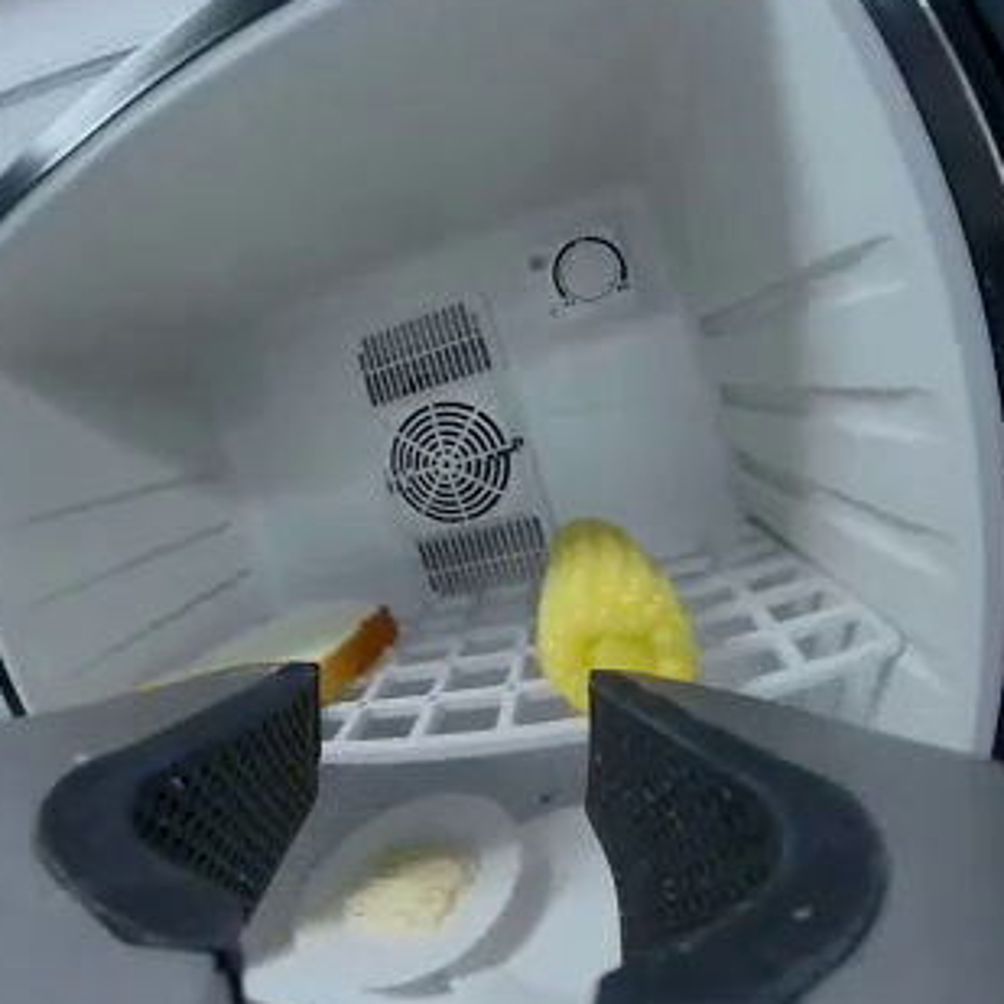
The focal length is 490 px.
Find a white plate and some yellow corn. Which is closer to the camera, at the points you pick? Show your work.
White plate: at (407, 888), depth ≈ 22.5 cm
Yellow corn: at (609, 605), depth ≈ 13.4 cm
Compare the depths: 13.4 < 22.5
Answer: yellow corn
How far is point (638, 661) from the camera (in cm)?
12.7
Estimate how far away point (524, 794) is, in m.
0.28
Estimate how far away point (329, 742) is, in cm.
18.1
